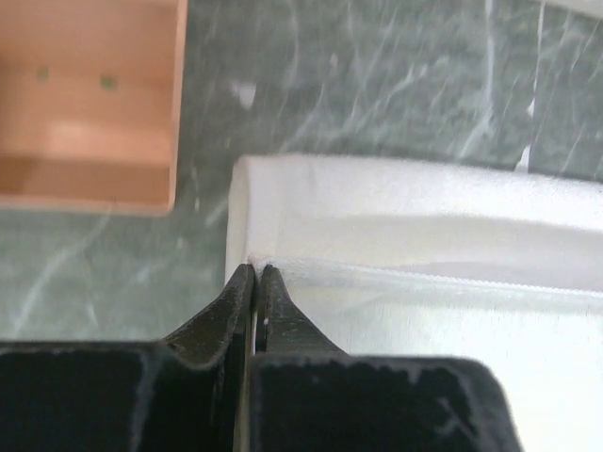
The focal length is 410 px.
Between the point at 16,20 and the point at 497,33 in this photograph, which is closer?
the point at 16,20

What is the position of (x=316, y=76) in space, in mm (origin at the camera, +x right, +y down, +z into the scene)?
(8, -80, 219)

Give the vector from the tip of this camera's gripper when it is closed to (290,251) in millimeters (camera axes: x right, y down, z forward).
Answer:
(9, -5, 63)

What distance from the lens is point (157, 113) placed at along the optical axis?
0.636ft

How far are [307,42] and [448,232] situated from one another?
0.133 metres

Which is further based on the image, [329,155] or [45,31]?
[329,155]

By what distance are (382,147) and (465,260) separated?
0.084 m

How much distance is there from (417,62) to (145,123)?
0.155 metres

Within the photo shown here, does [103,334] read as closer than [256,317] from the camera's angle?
No

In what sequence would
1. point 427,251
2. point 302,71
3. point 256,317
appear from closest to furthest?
point 256,317, point 302,71, point 427,251

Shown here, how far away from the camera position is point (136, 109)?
0.191 m

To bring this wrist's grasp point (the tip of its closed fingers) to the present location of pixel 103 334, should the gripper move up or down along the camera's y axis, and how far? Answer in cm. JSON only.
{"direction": "down", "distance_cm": 3.4}

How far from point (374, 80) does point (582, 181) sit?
0.520ft

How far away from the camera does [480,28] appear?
0.249 m

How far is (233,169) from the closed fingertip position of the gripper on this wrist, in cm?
7.8

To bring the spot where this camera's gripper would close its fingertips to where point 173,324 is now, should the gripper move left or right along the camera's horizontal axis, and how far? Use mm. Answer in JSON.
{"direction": "left", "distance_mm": 49}

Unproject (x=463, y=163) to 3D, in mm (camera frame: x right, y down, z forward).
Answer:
(96, -37, 247)

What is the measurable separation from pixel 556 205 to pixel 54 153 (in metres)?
0.287

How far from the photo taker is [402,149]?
23.5cm

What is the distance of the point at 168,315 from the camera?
20.0 centimetres

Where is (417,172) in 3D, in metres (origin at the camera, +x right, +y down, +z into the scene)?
(0.066, -0.030, 0.235)

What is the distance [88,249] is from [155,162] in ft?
0.173

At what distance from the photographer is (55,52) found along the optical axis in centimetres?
15.9

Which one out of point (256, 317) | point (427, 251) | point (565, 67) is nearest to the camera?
point (256, 317)

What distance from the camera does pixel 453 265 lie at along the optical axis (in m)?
0.244

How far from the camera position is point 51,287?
184mm

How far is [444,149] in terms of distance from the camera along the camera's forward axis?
0.798ft
